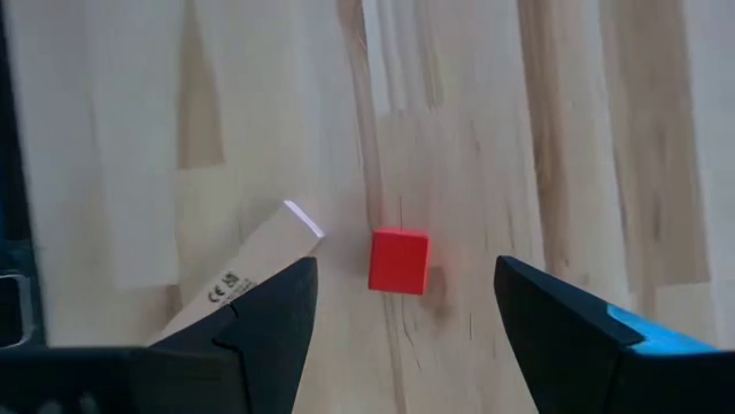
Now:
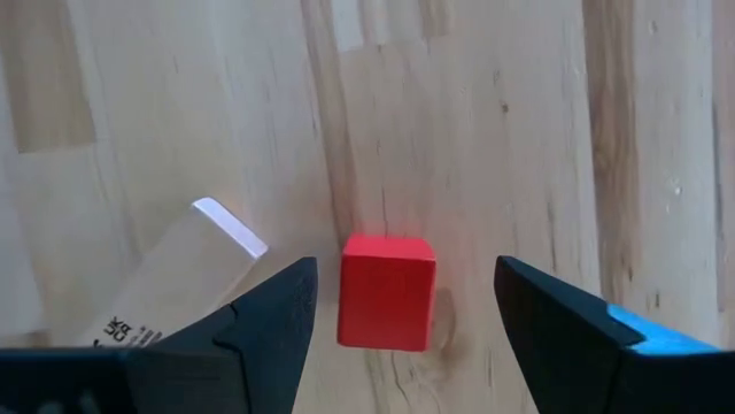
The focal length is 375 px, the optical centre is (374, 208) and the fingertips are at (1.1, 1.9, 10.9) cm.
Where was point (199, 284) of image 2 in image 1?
[283, 252]
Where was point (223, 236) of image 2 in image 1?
[300, 223]
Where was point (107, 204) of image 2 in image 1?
[227, 202]
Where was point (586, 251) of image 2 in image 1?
[534, 245]
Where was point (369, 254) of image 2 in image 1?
[390, 237]
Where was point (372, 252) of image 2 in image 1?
[392, 236]
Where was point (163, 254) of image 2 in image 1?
[263, 232]
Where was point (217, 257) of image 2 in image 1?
[296, 235]
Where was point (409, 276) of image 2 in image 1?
[414, 252]
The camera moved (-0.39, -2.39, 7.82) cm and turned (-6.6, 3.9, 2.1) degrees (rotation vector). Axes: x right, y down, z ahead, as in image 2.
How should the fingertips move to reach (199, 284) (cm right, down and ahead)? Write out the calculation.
Same point in image 1: (283, 252)
Lens distortion: small
With the camera's turn undone = (283, 252) rotated by (6.6, -3.9, -2.1) degrees = (257, 213)
Parallax in y = 213 - 284 = -71 px
Pixels from centre = 213 - 208 = 5 px
Depth = (focal length × move down - pixels from centre × move ahead) / parallax = (375 × (-2.39) - 5 × 7.82) / (-71) = (-896.25 - 39.1) / (-71) = -935.35 / (-71) = 13.2 cm
Right of the camera = (x - centre x) × depth / focal length = (199 - 374) × 13.2 / 375 = -6.2 cm
Down from the camera = (y - centre y) × depth / focal length = (284 - 208) × 13.2 / 375 = 2.7 cm
Offset = (right, down, depth) - fingertips = (-6.2, 2.7, 13.2) - (1.1, 1.9, 10.9) = (-7.3, 0.8, 2.3) cm
Between the fingers? no
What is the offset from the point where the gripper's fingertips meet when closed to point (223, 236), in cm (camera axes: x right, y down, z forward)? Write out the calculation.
Same point in image 1: (300, 223)
Lens distortion: small
With the camera's turn undone = (300, 223) rotated by (6.6, -3.9, -2.1) degrees = (273, 183)
Parallax in y = 183 - 236 = -53 px
Pixels from centre = 183 - 208 = -25 px
Depth = (focal length × move down - pixels from centre × move ahead) / parallax = (375 × (-2.39) - (-25) × 7.82) / (-53) = (-896.25 - (-195.5)) / (-53) = -700.75 / (-53) = 13.2 cm
Right of the camera = (x - centre x) × depth / focal length = (223 - 374) × 13.2 / 375 = -5.3 cm
Down from the camera = (y - centre y) × depth / focal length = (236 - 208) × 13.2 / 375 = 1.0 cm
Offset = (right, down, depth) - fingertips = (-5.3, 1.0, 13.2) - (1.1, 1.9, 10.9) = (-6.4, -0.9, 2.3) cm
Between the fingers? no
